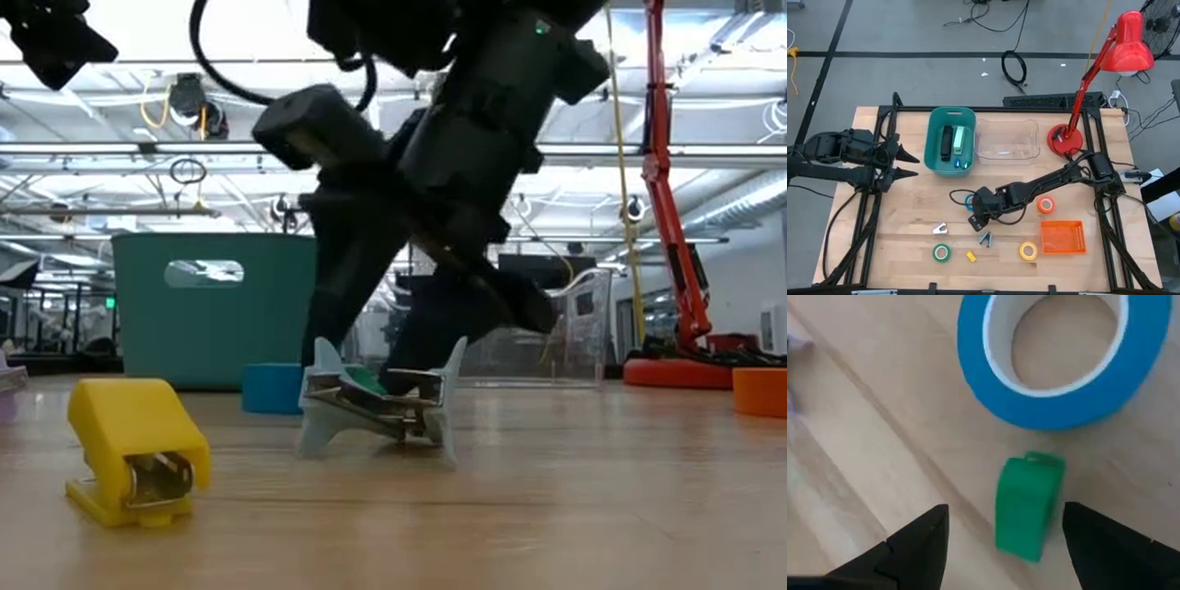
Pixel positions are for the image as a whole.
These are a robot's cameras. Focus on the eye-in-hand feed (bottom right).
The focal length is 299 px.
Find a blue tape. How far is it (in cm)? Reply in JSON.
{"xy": [1064, 351], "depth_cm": 10.9}
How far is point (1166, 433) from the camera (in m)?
0.100
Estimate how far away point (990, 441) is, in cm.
12.6
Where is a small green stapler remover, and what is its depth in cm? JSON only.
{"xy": [1029, 515], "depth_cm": 10.2}
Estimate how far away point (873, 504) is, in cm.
15.7
